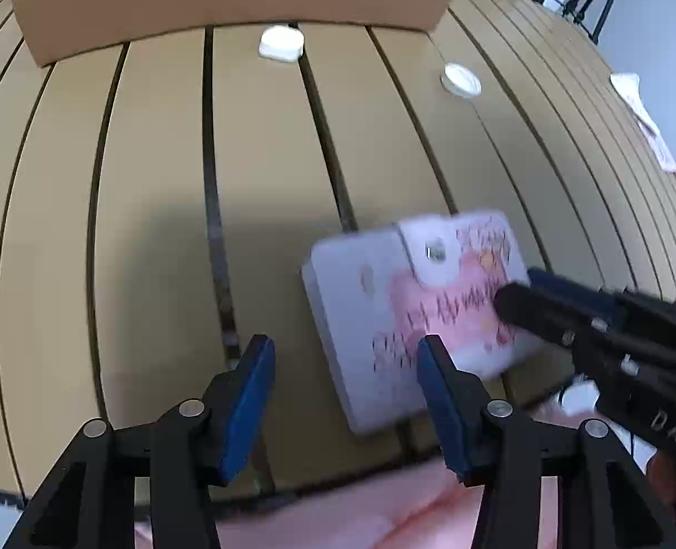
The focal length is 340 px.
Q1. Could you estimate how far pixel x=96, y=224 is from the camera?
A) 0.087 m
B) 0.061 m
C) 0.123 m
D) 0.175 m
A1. C) 0.123 m

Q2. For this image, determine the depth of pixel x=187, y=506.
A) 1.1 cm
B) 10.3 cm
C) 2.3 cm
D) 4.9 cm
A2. D) 4.9 cm

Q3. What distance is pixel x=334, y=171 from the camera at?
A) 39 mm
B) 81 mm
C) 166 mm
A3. C) 166 mm

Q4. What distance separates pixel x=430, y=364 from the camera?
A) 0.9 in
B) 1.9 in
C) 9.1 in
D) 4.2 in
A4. D) 4.2 in

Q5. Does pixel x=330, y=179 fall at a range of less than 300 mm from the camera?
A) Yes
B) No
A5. A) Yes

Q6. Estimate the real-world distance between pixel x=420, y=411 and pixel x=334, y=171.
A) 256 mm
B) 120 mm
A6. B) 120 mm

